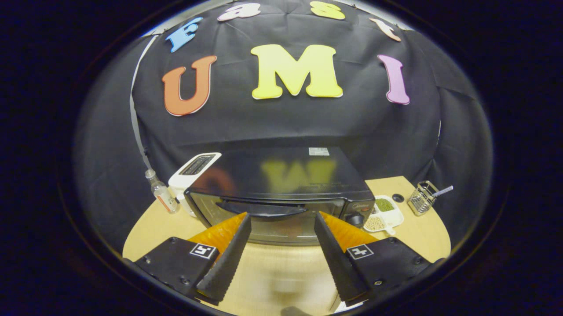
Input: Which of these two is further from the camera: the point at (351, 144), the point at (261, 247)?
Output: point at (351, 144)
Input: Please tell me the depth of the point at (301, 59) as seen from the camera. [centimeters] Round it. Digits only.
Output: 43
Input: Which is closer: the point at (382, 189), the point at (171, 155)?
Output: point at (382, 189)
